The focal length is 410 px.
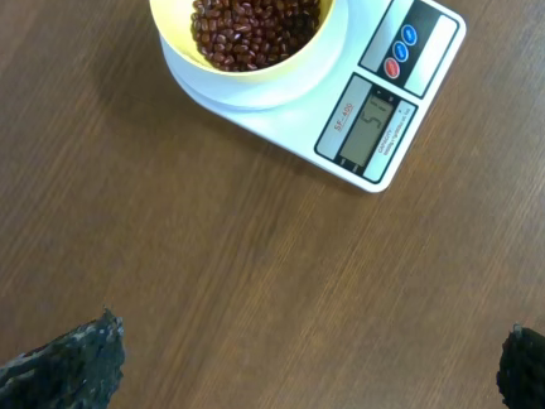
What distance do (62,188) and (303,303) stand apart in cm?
22.2

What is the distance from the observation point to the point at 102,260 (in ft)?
1.146

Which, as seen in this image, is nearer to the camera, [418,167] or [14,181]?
[418,167]

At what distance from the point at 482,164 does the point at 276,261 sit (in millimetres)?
177

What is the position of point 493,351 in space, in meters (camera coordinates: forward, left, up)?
(0.288, -0.165, -0.110)

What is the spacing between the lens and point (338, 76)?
30.2 centimetres

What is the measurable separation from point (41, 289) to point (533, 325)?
0.389 m

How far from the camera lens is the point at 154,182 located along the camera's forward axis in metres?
0.347

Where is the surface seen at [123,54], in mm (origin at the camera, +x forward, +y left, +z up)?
(362, 126, 127)

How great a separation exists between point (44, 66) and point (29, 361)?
365 millimetres

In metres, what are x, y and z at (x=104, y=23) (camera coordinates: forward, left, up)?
(0.368, 0.144, 0.156)

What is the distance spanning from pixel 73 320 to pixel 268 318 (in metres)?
0.159

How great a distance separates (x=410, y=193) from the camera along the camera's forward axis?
308mm

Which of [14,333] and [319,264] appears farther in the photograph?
[14,333]

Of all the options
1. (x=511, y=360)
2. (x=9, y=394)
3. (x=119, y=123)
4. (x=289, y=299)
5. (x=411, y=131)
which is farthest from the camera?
(x=119, y=123)

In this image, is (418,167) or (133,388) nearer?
(418,167)

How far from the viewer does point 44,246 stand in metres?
0.360

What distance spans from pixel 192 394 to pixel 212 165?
180 mm

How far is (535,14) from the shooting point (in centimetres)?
30.1

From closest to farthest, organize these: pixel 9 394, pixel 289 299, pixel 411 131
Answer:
pixel 9 394 → pixel 411 131 → pixel 289 299

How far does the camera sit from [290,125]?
30.6 centimetres

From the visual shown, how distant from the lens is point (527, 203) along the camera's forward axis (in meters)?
0.291

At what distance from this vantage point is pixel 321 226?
12.55 inches
